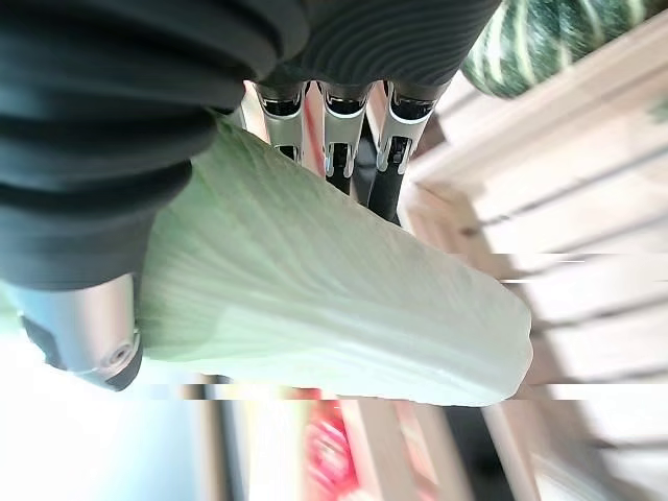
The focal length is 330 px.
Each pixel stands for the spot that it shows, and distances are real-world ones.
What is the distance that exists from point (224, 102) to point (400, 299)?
88mm

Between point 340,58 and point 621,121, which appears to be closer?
point 340,58

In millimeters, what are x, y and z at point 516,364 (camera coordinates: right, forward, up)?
(103, 172, -51)

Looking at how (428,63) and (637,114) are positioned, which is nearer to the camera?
(428,63)

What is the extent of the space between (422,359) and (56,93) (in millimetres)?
130

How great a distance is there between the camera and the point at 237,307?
3.80 inches

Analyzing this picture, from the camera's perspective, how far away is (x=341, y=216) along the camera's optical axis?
0.362ft

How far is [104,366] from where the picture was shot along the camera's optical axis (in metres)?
0.076

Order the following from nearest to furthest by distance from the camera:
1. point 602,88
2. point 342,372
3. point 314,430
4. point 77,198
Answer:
point 77,198 → point 342,372 → point 602,88 → point 314,430

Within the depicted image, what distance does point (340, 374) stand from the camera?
125 mm

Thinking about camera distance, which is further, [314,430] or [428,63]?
[314,430]

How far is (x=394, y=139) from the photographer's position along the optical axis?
138mm

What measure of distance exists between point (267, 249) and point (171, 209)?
0.026 meters

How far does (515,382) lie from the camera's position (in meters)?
0.176

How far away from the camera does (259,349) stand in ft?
0.354

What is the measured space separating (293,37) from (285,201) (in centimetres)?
4.5

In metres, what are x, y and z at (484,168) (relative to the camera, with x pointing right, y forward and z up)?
(0.241, 0.479, 0.138)

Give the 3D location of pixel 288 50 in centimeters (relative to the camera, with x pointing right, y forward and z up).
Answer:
(-0.5, 6.2, 4.0)

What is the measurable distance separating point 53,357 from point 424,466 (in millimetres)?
443

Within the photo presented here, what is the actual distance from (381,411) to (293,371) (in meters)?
0.330

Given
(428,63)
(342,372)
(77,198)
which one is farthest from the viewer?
(342,372)

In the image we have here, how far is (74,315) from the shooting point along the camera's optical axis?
6.7 centimetres

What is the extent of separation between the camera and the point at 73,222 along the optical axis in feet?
0.181
